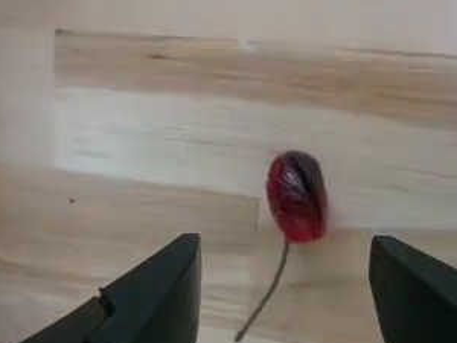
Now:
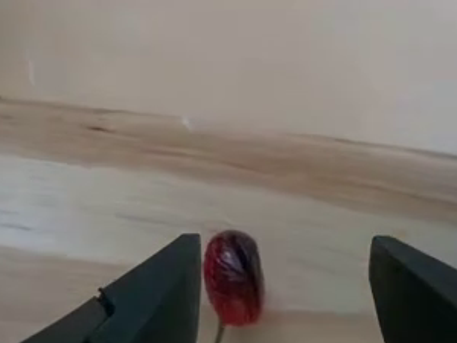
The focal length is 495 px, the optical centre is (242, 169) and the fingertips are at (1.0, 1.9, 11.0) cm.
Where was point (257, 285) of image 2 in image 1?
[320, 205]
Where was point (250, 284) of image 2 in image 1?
[313, 204]
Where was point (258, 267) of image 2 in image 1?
[321, 187]
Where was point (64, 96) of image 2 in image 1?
[127, 26]
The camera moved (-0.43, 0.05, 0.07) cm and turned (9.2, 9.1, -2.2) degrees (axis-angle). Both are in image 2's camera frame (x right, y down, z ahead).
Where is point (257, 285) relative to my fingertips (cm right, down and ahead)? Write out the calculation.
In image 1: (320, 205)
Lens distortion: small
Without the rotation = (320, 205) rotated by (-9.2, -9.1, 2.2) degrees = (239, 287)
Shift in x = 239 − 257 = -18 px
Pixels from centre = 239 − 242 = -3 px
Depth = (focal length × move right − pixels from centre × move ahead) / shift = (495 × (-0.43) − (-3) × 0.07) / (-18) = (-212.85 − (-0.21)) / (-18) = -212.64 / (-18) = 11.8 cm
Right of the camera = (x − centre x) × depth / focal length = (257 − 242) × 11.8 / 495 = 0.4 cm
Down from the camera = (y − centre y) × depth / focal length = (285 − 169) × 11.8 / 495 = 2.8 cm
From the fingertips = (right, down, depth) − fingertips = (0.4, 2.8, 11.8) − (1.0, 1.9, 11.0) = (-0.6, 0.9, 0.8) cm
Between the fingers? maybe
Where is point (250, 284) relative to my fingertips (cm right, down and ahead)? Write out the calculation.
In image 1: (313, 204)
Lens distortion: small
Without the rotation = (313, 204) rotated by (-9.2, -9.1, 2.2) degrees = (232, 286)
Shift in x = 232 − 250 = -18 px
Pixels from centre = 232 − 242 = -10 px
Depth = (focal length × move right − pixels from centre × move ahead) / shift = (495 × (-0.43) − (-10) × 0.07) / (-18) = (-212.85 − (-0.7)) / (-18) = -212.15 / (-18) = 11.8 cm
Right of the camera = (x − centre x) × depth / focal length = (250 − 242) × 11.8 / 495 = 0.2 cm
Down from the camera = (y − centre y) × depth / focal length = (284 − 169) × 11.8 / 495 = 2.7 cm
From the fingertips = (right, down, depth) − fingertips = (0.2, 2.7, 11.8) − (1.0, 1.9, 11.0) = (-0.8, 0.8, 0.8) cm
Between the fingers? maybe
